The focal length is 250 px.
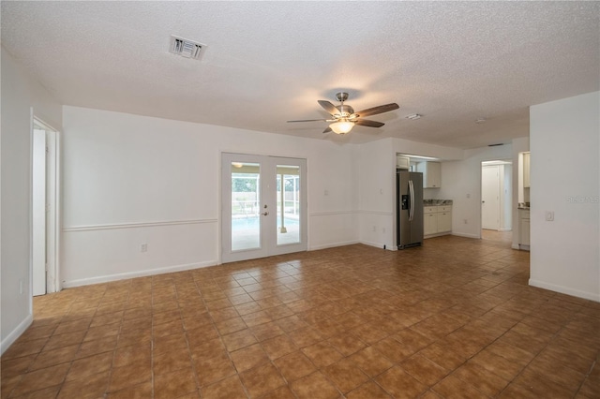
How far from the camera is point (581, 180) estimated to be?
10.3 ft

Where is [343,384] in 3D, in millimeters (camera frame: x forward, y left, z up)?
(1753, -307, -1302)

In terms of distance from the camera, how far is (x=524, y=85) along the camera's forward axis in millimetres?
2875

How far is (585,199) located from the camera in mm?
3139

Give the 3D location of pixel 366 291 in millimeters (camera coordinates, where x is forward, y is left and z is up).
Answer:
(3393, -900, -1257)

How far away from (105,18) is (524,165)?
7.93m

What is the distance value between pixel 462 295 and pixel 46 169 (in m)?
5.72

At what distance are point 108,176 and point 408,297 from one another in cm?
465

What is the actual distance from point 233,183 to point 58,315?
2.97 meters

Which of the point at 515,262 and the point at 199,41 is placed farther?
the point at 515,262

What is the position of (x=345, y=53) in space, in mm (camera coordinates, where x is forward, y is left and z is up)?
(2201, -402, 1288)

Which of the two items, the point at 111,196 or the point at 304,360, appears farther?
the point at 111,196

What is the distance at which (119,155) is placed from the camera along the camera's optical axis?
12.7 feet

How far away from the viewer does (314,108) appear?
361 centimetres

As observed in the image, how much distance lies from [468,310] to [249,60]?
352 cm

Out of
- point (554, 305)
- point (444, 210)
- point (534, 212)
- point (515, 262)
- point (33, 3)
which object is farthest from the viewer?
point (444, 210)

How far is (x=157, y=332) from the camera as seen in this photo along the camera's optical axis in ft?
8.02

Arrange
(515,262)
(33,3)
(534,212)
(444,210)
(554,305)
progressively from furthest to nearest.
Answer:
(444,210)
(515,262)
(534,212)
(554,305)
(33,3)

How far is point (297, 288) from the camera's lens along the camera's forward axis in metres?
3.53

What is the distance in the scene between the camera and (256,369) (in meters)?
1.92

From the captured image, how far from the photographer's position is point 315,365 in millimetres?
1947

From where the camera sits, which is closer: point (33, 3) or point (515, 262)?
point (33, 3)

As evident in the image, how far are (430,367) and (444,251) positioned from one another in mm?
4289
